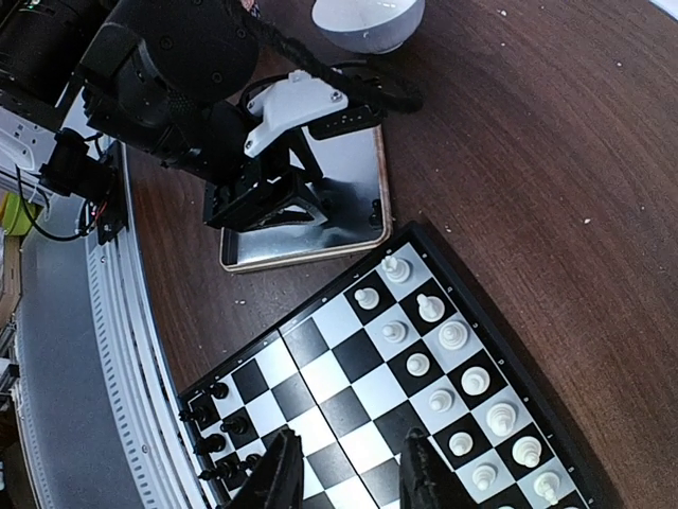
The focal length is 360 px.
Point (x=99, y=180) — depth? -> 17.7 inches
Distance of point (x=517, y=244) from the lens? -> 9.9 inches
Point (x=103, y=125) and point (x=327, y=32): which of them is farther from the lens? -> point (x=327, y=32)
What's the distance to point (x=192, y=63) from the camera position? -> 4.8 inches
